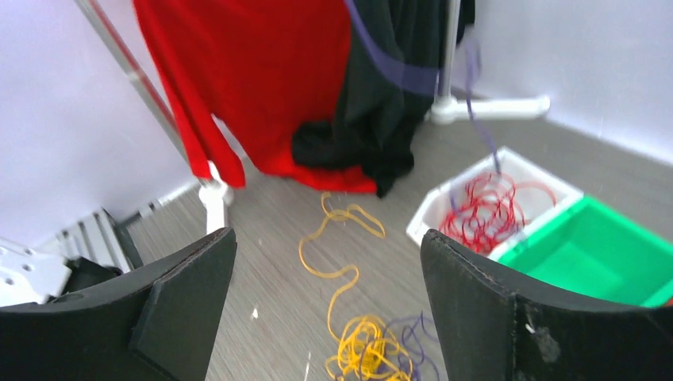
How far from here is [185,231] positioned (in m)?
0.60

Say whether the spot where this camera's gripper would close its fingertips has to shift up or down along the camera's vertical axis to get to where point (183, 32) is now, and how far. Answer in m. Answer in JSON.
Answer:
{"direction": "up", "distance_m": 0.200}

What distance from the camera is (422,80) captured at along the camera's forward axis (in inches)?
20.98

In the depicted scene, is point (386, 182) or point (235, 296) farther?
point (386, 182)

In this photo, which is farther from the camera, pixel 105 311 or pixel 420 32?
pixel 420 32

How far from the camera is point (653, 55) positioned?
0.48 metres

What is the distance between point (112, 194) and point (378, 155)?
0.53 metres

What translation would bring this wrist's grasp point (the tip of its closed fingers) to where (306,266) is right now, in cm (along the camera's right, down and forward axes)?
(-3.5, 8.7, 35.5)

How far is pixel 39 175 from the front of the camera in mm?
586

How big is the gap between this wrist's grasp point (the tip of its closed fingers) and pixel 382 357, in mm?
307

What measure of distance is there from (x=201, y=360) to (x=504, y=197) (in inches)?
18.56

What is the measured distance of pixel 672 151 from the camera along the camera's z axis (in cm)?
52.2

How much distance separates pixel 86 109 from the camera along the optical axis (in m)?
0.58

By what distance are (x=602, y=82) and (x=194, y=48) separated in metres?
0.62

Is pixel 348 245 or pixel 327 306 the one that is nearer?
pixel 327 306

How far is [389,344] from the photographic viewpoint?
0.41m

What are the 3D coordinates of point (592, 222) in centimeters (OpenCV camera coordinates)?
(31.3, 3.4, 40.8)

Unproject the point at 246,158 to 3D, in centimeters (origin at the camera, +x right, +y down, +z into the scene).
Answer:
(-17.8, -7.5, 71.0)

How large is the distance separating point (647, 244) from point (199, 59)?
0.55 meters

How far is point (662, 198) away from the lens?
47.8 cm

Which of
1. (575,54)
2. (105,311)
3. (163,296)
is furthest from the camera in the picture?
(575,54)

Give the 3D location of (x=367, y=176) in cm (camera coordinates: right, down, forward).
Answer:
(5.9, -3.0, 57.6)

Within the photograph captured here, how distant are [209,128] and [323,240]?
232 millimetres

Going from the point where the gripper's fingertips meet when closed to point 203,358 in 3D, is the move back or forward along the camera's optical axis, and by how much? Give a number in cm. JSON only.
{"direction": "back", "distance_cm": 3.4}

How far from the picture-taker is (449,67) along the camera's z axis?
0.61 metres

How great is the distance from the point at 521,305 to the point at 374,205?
1.616 feet

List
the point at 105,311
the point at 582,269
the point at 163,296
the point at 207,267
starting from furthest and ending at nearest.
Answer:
1. the point at 582,269
2. the point at 207,267
3. the point at 163,296
4. the point at 105,311
